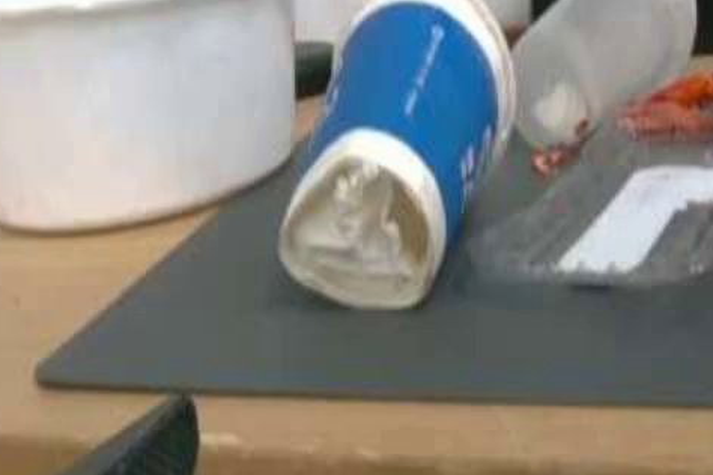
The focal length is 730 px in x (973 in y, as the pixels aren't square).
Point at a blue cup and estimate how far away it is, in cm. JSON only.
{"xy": [397, 155], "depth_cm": 26.7}
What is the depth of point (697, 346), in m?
0.24
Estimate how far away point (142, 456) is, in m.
0.10
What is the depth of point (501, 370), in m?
0.24
